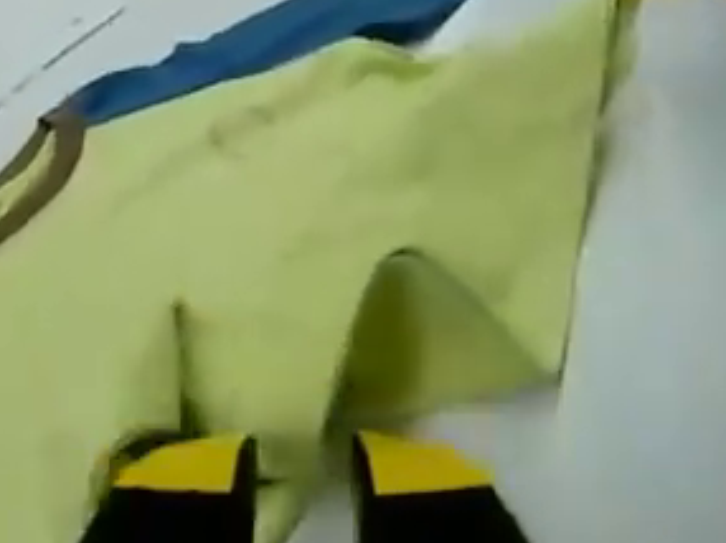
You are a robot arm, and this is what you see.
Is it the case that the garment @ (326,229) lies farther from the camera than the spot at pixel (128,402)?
Yes
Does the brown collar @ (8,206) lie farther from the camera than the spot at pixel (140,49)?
No
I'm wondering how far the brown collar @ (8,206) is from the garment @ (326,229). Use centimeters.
16.9
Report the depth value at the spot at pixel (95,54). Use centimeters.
35.6
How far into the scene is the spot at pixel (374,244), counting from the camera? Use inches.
8.1
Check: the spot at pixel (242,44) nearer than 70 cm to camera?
Yes
